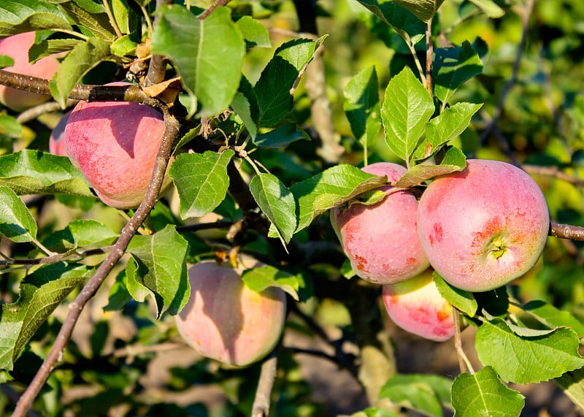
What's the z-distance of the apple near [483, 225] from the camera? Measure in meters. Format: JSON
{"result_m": 0.54}
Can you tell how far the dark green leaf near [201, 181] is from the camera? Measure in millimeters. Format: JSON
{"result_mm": 531}
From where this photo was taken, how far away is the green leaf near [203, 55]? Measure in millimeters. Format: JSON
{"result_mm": 450}
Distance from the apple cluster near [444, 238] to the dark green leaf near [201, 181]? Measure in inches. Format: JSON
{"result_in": 6}
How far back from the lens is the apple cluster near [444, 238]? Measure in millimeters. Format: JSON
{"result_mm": 553}
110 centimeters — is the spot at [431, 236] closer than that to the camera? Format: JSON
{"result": true}
